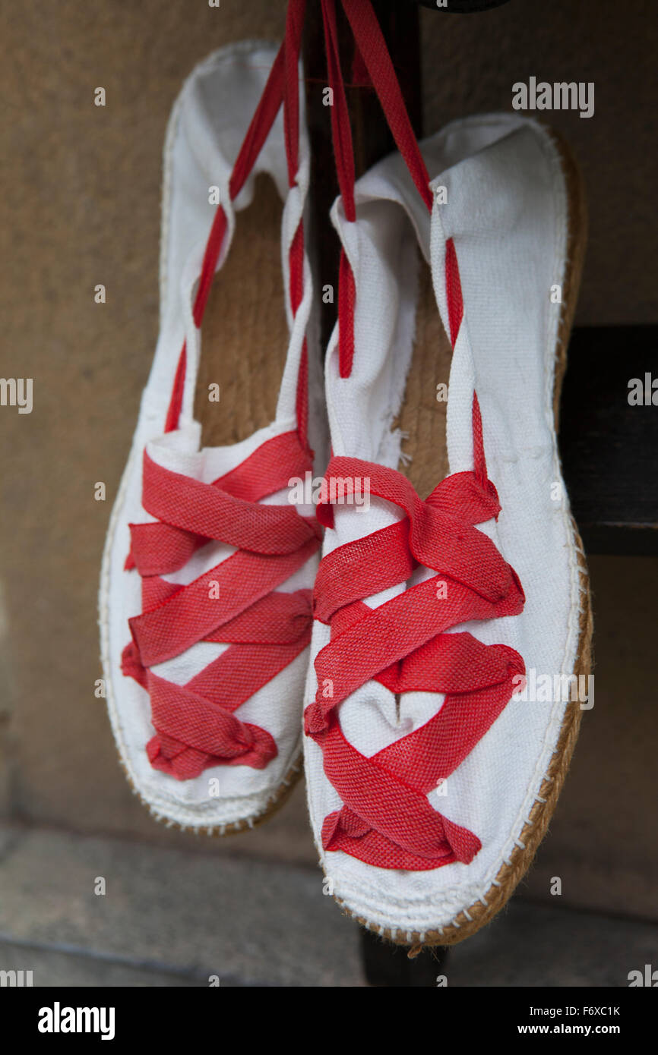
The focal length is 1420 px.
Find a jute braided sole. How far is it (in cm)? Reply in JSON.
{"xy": [582, 654], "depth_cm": 43.7}
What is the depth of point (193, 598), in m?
0.463
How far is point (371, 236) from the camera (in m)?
0.472
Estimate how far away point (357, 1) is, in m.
0.436
